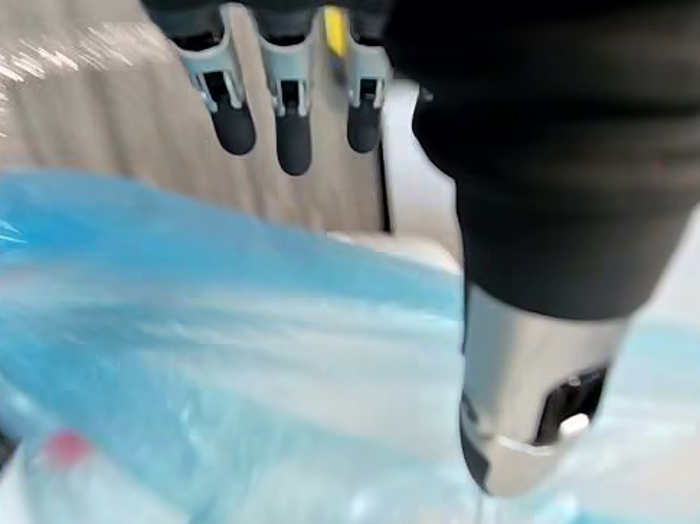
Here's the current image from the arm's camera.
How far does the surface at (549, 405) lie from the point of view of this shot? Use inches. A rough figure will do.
Depth: 3 in.

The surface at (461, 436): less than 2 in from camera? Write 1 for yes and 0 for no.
0

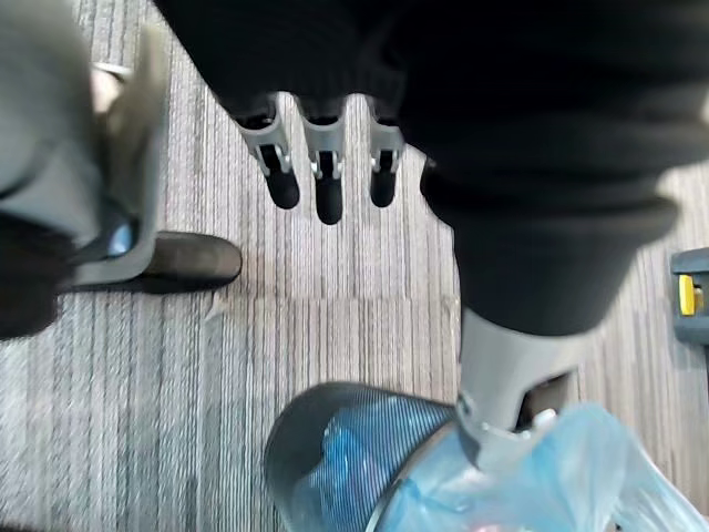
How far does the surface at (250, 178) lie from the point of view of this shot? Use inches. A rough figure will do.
Depth: 17 in.

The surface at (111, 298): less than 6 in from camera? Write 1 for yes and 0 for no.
0

